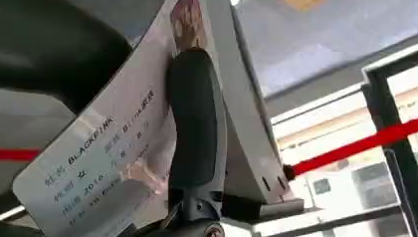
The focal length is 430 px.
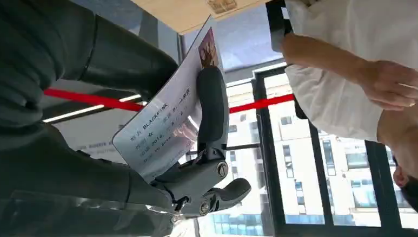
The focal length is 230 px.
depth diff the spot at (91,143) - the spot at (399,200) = 3 ft
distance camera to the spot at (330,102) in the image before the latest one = 12 ft
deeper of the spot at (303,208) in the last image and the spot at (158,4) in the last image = the spot at (303,208) in the last image
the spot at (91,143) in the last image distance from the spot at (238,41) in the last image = 9 ft
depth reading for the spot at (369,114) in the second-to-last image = 12 ft
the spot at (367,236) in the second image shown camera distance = 9 ft
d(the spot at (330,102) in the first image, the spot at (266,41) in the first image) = 4 ft
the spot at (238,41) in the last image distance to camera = 9 ft
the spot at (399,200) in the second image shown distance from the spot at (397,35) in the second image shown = 9 ft
